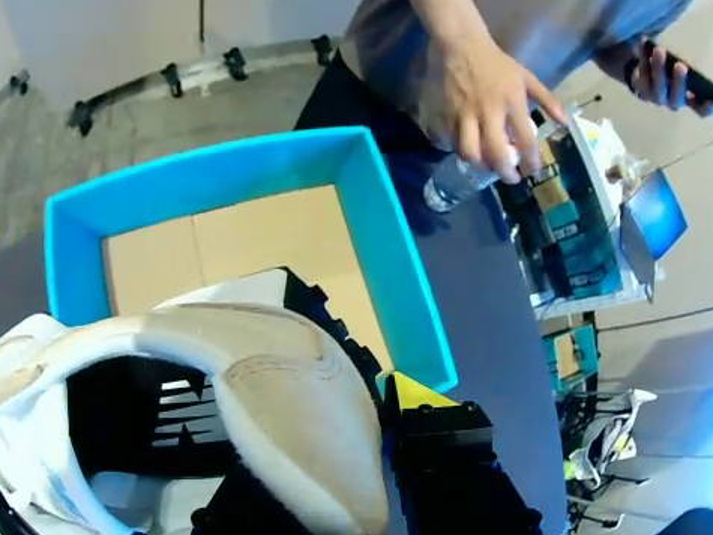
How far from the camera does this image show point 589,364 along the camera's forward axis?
1493 millimetres

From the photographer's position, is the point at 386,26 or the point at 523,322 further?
the point at 523,322

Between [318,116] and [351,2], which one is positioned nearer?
[318,116]

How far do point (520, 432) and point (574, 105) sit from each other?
48.64 inches

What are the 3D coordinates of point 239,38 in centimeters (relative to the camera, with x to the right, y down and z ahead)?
(-57.2, -108.3, 114.0)

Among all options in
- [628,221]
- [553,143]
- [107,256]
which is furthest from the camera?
[553,143]

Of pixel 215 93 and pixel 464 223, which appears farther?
pixel 215 93

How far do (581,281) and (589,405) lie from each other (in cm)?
73.2

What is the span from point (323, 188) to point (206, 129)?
1.091 metres

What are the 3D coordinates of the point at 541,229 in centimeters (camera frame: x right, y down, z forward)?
(82.8, -16.8, 124.0)

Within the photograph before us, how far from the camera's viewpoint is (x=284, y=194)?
429mm

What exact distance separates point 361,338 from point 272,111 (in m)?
1.283

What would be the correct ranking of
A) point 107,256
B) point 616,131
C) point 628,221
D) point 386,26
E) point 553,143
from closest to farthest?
point 107,256, point 386,26, point 628,221, point 553,143, point 616,131

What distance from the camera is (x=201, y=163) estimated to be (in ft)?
0.927

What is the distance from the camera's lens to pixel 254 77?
1.333 meters

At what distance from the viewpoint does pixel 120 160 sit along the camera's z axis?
1.038 m

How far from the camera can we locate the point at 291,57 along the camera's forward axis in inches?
56.32

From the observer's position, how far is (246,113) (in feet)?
4.194

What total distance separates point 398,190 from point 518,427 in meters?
0.482

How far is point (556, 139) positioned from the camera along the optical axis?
3.600 feet

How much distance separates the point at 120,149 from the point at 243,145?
1274 millimetres

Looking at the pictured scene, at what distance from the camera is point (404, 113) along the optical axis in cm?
49.7

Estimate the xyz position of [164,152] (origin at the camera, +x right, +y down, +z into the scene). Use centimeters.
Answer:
(-83.2, -48.5, 111.3)
